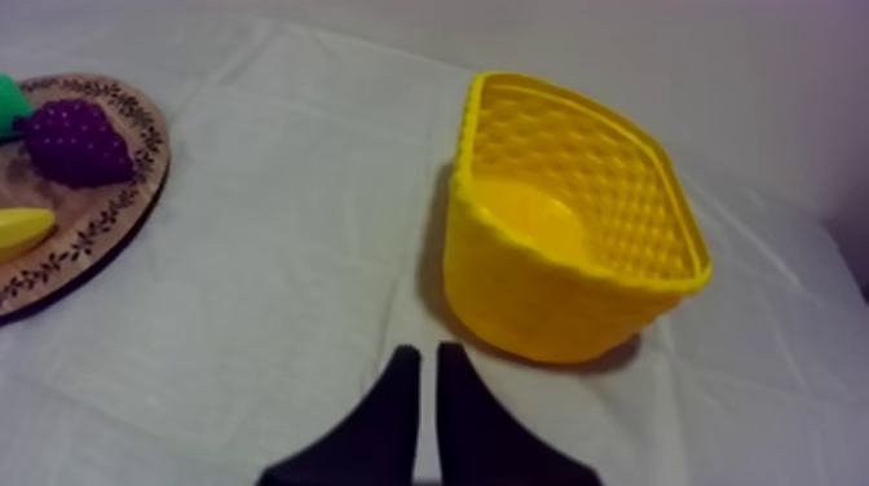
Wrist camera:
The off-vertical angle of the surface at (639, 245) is 11°.
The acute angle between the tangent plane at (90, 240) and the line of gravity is 83°.
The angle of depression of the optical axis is 43°.
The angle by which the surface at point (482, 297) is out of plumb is 9°.
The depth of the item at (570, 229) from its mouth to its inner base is 102 mm.
